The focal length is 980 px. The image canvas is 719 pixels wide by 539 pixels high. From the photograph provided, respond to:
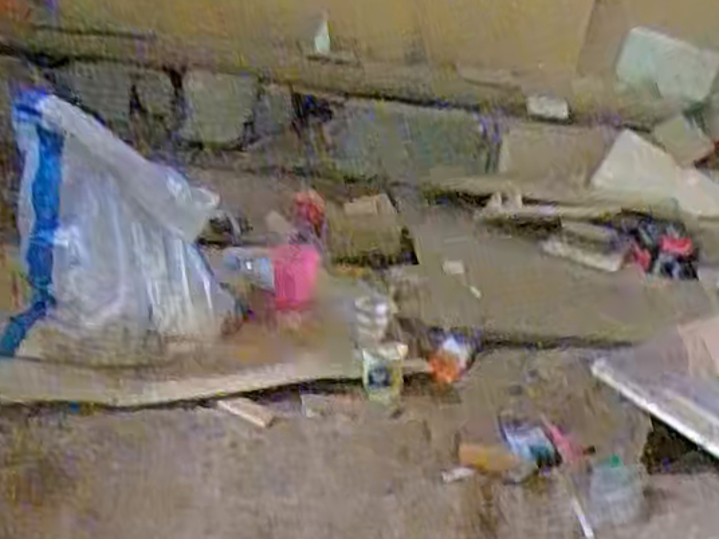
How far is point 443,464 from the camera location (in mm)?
1307

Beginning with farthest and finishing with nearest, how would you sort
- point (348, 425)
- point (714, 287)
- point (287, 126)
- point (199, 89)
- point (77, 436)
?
point (287, 126), point (199, 89), point (714, 287), point (348, 425), point (77, 436)

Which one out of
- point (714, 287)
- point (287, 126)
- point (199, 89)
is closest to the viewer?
point (714, 287)

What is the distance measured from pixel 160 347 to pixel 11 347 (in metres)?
0.21

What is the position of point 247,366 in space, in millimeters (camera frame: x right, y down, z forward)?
(-169, 147, 1484)

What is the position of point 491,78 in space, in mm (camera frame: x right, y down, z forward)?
(291, -421, 2146)

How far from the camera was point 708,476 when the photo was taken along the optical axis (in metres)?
1.35

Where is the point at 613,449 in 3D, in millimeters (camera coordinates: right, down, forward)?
(366, 260, 1398)

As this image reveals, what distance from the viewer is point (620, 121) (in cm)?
210.1

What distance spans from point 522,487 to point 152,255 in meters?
0.62

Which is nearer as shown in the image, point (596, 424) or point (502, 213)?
point (596, 424)

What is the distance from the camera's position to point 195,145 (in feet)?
6.96

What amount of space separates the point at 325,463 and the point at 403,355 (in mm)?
280

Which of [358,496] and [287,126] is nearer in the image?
[358,496]

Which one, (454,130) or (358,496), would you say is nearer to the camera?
(358,496)

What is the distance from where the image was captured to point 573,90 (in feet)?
6.89

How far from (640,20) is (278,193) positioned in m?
0.88

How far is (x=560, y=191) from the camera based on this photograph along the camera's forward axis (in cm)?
209.8

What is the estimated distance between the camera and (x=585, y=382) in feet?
4.97

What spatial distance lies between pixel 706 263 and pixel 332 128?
835 mm

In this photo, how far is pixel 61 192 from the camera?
4.543 feet

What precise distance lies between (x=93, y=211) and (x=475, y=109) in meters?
0.99

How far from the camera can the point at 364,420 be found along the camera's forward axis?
1.38 meters
